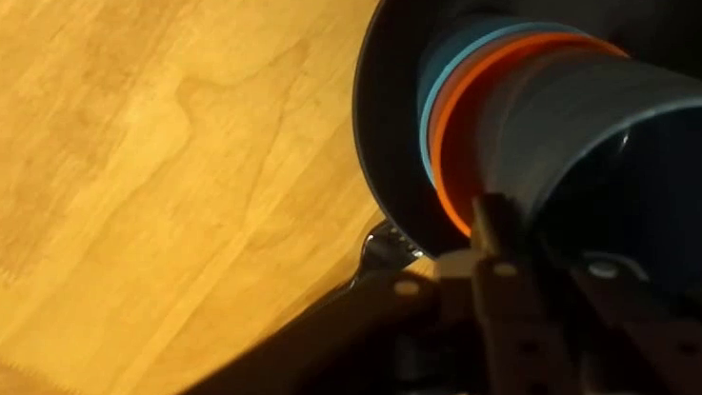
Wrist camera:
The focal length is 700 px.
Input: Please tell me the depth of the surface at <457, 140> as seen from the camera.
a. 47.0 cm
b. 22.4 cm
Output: b
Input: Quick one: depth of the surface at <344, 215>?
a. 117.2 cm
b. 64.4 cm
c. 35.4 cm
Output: c
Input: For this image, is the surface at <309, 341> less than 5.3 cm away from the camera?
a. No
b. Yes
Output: a
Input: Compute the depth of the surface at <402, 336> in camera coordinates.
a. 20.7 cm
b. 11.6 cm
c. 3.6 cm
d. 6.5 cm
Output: b
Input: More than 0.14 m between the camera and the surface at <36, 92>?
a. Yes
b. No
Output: a
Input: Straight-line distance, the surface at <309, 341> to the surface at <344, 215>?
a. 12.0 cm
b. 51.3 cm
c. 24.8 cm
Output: c
